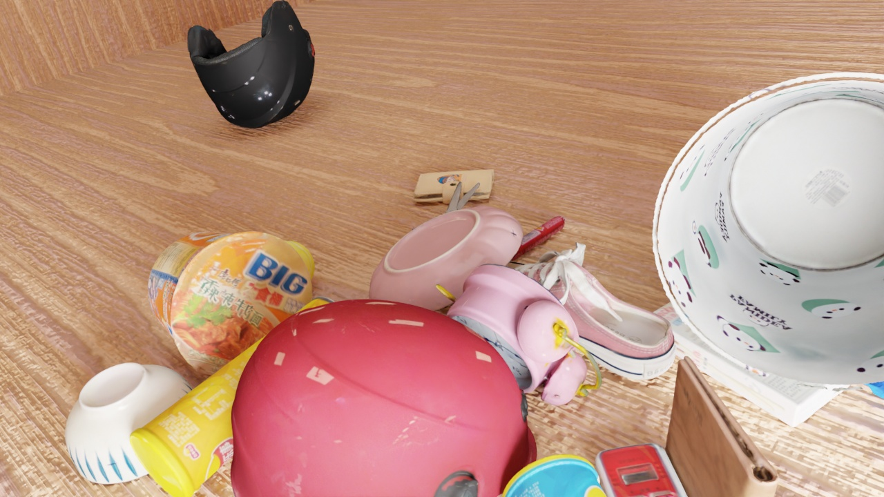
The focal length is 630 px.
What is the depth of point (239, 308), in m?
0.611
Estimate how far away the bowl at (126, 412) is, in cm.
58.4
